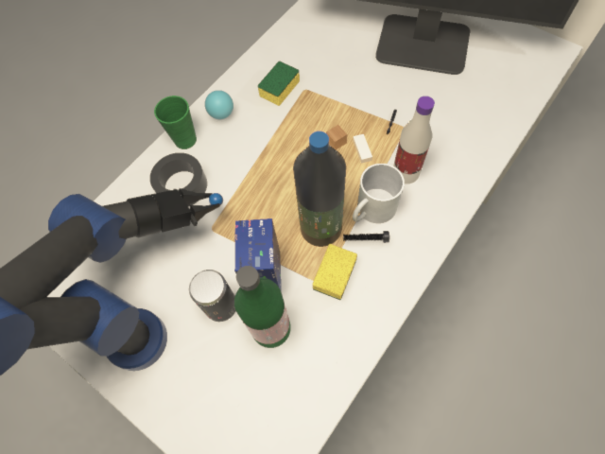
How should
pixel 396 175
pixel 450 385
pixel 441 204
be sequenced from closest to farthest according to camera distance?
pixel 396 175 < pixel 441 204 < pixel 450 385

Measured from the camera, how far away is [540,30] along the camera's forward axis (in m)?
1.19

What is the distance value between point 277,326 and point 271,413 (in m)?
0.18

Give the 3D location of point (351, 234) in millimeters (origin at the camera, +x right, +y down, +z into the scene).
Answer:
(100, 15, 956)

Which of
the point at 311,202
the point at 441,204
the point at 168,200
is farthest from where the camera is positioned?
the point at 441,204

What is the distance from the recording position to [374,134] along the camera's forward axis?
107.6 centimetres

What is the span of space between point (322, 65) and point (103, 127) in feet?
4.54

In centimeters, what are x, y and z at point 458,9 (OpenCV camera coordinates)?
(35.7, -49.8, 107.1)

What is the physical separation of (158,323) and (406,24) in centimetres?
94.8

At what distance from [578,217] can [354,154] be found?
4.161 ft

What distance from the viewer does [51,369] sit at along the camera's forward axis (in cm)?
169.6

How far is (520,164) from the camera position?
1.97 meters

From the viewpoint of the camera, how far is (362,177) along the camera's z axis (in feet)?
3.00

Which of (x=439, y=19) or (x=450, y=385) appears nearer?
(x=439, y=19)

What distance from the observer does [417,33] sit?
116.9 cm

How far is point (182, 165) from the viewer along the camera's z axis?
1.04 m

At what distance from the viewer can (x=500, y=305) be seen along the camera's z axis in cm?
171.8

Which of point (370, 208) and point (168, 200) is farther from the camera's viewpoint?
point (370, 208)

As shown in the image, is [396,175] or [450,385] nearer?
[396,175]

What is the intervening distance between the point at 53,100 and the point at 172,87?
57.5cm

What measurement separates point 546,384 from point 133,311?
57.29 inches

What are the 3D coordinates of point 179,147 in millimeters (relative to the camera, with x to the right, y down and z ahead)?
(-285, -184, 1079)

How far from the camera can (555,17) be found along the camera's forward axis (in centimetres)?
102.7
